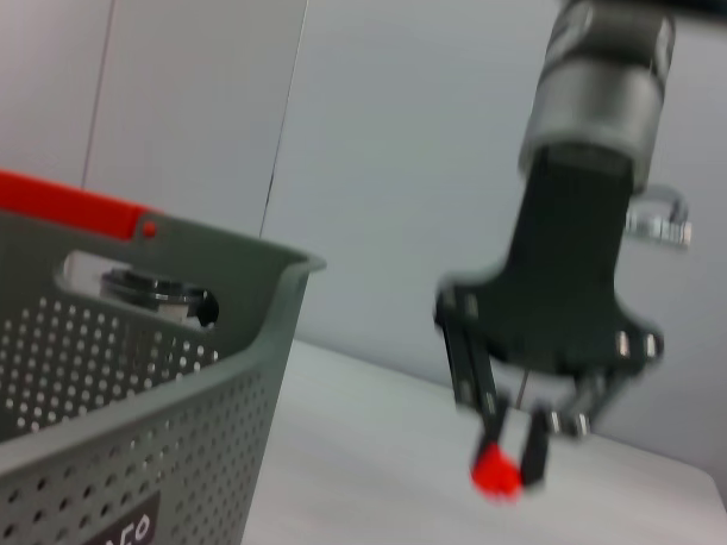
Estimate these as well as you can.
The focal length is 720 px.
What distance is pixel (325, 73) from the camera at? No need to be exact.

95 centimeters.

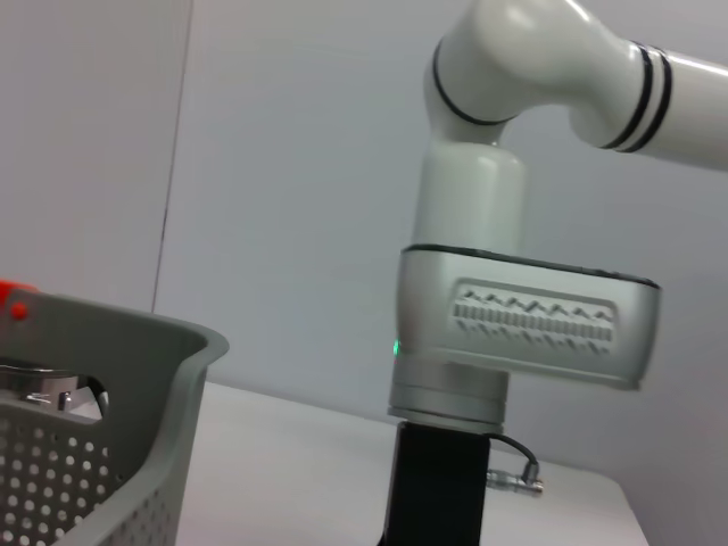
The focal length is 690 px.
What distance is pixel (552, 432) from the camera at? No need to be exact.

84 centimeters.

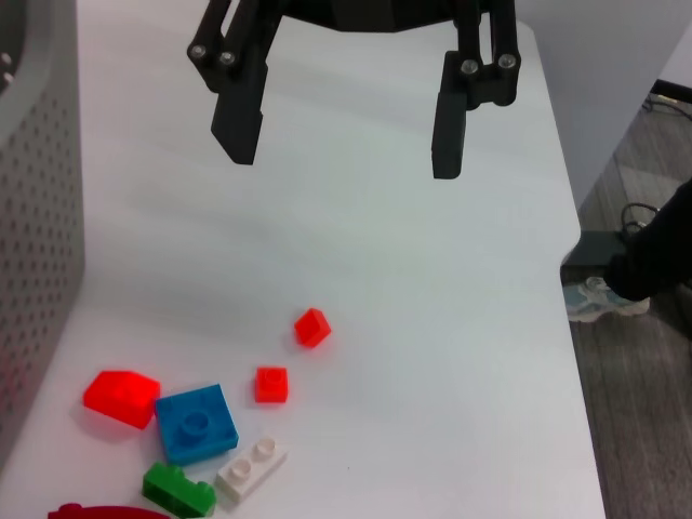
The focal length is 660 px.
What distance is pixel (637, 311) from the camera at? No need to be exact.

151 centimeters.

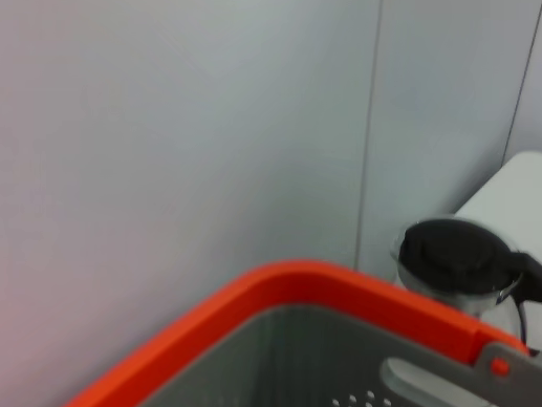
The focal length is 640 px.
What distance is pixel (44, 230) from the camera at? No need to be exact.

27 centimeters.

